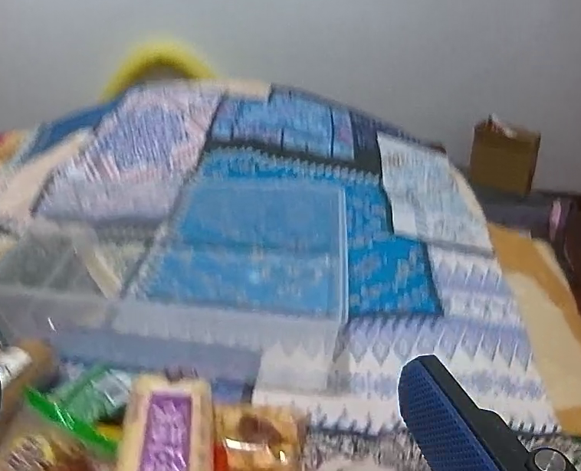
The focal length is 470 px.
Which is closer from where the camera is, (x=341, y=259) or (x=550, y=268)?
(x=341, y=259)

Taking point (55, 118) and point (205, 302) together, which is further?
point (55, 118)

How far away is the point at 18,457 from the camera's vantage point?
6.88 inches

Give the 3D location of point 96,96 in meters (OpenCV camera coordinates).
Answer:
(-0.633, -0.467, 1.434)

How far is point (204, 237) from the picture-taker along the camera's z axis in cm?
45.7

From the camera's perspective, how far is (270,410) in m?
0.26

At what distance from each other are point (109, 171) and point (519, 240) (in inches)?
19.32

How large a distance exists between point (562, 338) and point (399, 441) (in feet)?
0.71

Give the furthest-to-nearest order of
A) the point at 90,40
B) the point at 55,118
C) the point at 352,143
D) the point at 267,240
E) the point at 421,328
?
the point at 55,118 → the point at 90,40 → the point at 352,143 → the point at 267,240 → the point at 421,328

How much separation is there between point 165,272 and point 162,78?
3.777 feet

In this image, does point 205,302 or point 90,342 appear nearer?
point 90,342

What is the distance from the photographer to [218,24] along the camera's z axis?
1.34 meters

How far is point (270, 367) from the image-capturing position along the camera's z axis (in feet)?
0.99

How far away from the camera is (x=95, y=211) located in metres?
0.50

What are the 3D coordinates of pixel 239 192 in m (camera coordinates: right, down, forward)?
(-0.046, -0.039, 0.426)

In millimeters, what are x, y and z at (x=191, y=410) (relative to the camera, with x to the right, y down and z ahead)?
(-47, 88, 222)

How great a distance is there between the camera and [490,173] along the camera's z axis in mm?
1326

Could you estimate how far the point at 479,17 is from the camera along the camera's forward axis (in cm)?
133.4

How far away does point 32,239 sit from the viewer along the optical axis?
34.7 centimetres

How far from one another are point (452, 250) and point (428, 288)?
0.08 metres

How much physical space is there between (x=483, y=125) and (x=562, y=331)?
105.9 cm

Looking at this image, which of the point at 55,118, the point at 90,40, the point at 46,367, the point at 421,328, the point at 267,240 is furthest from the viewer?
the point at 55,118

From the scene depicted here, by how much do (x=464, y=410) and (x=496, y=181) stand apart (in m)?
1.38
